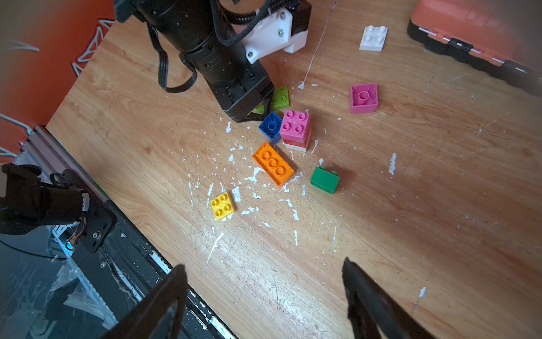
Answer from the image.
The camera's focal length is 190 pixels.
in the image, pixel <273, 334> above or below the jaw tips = below
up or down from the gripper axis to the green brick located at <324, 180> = down
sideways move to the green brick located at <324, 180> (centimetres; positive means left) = -7.3
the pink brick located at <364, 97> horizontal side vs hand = right
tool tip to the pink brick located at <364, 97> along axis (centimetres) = 21.9
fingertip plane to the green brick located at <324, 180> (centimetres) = 14.5
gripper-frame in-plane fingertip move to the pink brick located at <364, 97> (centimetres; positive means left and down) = (-13.8, -4.9)
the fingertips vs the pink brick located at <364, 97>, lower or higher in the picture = lower
